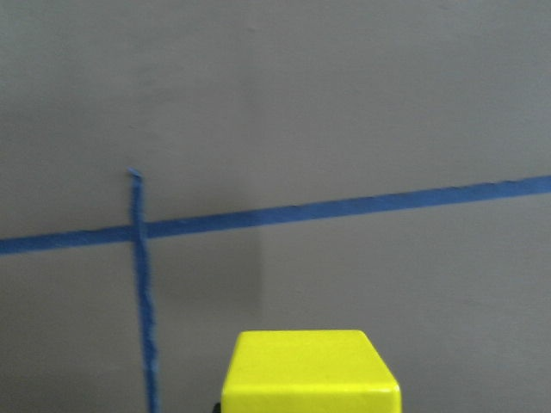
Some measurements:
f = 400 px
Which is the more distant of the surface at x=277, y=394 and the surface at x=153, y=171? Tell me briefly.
I think the surface at x=153, y=171.
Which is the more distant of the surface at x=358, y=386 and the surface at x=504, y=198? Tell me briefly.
I think the surface at x=504, y=198.
